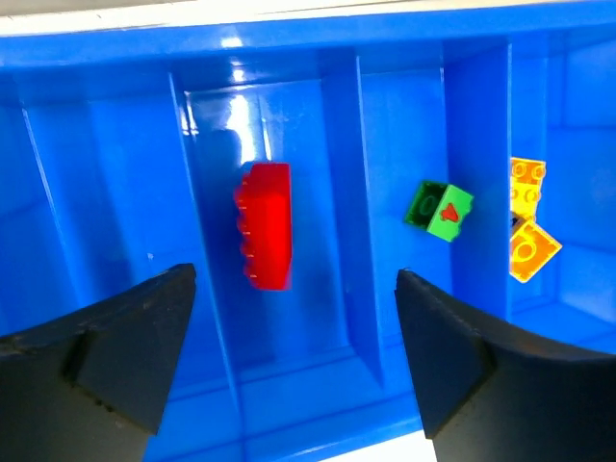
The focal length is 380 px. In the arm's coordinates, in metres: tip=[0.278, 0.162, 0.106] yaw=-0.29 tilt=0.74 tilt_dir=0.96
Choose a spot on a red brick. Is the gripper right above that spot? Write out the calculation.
Red brick: pixel (266, 224)
Going straight down, the gripper lands at: (274, 254)
Error right in the picture ≈ -0.004 m
Error up in the picture ≈ 0.016 m
Picture right, in the arm's axes = (cos(yaw), sin(yaw)) = (cos(-0.29), sin(-0.29)) = (0.958, -0.286)
Picture up, in the arm's axes = (-sin(yaw), cos(yaw)) = (0.286, 0.958)
Move = error right × picture right + error up × picture up = -0.004 × (0.958, -0.286) + 0.016 × (0.286, 0.958) = (0.001, 0.016) m
Goal = tip + move = (0.278, 0.162) + (0.001, 0.016) = (0.279, 0.178) m
Length of the move = √(0.001² + 0.016²) = 0.016 m
Lined up (within 0.02 m)? 0.016 < 0.02, so yes
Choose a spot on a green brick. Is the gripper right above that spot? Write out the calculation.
Green brick: pixel (439, 211)
Going straight down, the gripper lands at: (274, 254)
Error right in the picture ≈ 0.103 m
Error up in the picture ≈ 0.016 m
Picture right, in the arm's axes = (cos(yaw), sin(yaw)) = (cos(-0.29), sin(-0.29)) = (0.958, -0.286)
Picture up, in the arm's axes = (-sin(yaw), cos(yaw)) = (0.286, 0.958)
Move = error right × picture right + error up × picture up = 0.103 × (0.958, -0.286) + 0.016 × (0.286, 0.958) = (0.103, -0.014) m
Goal = tip + move = (0.278, 0.162) + (0.103, -0.014) = (0.381, 0.148) m
Length of the move = √(0.103² + (-0.014)²) = 0.104 m
Lined up (within 0.02 m)? 0.104 ≥ 0.02, so no
